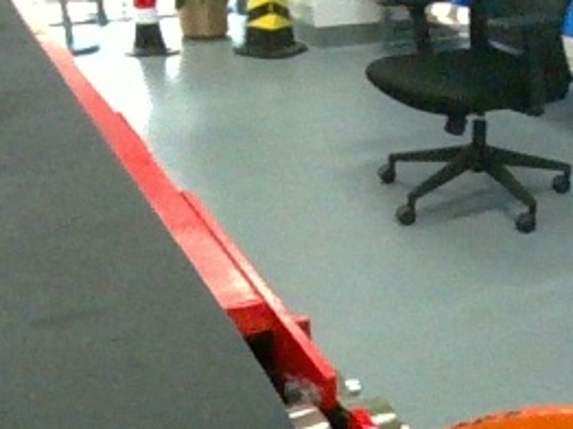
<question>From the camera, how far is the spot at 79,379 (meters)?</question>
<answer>~0.536 meters</answer>
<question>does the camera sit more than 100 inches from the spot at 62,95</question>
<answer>no</answer>
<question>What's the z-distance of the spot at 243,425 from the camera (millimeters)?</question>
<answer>~490 millimeters</answer>
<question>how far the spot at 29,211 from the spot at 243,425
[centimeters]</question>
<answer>~37.0 centimeters</answer>
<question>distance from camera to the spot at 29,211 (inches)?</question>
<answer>~31.0 inches</answer>
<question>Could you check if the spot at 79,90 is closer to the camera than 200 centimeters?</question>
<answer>yes</answer>
